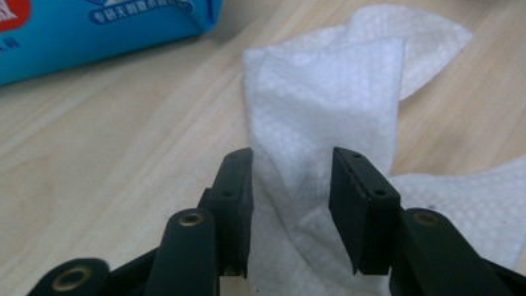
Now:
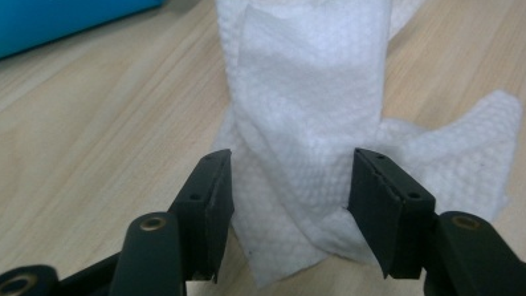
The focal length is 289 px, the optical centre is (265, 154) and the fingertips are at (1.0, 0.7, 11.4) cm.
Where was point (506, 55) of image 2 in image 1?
out of view
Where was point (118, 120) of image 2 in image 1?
[153, 155]
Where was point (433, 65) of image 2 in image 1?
[467, 127]
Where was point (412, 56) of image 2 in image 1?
[448, 116]
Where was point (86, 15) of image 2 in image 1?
[127, 41]
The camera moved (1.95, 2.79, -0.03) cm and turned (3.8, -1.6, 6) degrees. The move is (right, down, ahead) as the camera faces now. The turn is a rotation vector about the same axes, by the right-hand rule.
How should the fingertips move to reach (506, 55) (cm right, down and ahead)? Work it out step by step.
In image 1: out of view, so can't triangulate
Depth ~ 13.7 cm
Right of the camera ~ 11.6 cm
Down from the camera ~ -4.8 cm
From the fingertips = (right, down, depth) - fingertips = (11.6, -4.8, 13.7) - (1.0, 0.7, 11.4) = (10.6, -5.5, 2.3) cm
Between the fingers? no
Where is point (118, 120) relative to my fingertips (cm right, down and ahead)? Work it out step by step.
In image 1: (153, 155)
Lens distortion: small
Without the rotation = (153, 155) rotated by (-3.8, 1.6, -6) degrees = (163, 185)
Parallax in y = 185 - 120 = 65 px
Pixels from centre = 185 - 154 = 31 px
Depth = (focal length * move down - pixels from centre * move ahead) / parallax = (289 * 2.79 - 31 * (-0.03)) / 65 = (806.31 - (-0.93)) / 65 = 807.24 / 65 = 12.4 cm
Right of the camera = (x - centre x) * depth / focal length = (118 - 265) * 12.4 / 289 = -6.3 cm
Down from the camera = (y - centre y) * depth / focal length = (120 - 154) * 12.4 / 289 = -1.5 cm
From the fingertips = (right, down, depth) - fingertips = (-6.3, -1.5, 12.4) - (1.0, 0.7, 11.4) = (-7.3, -2.2, 1.0) cm
Between the fingers? no
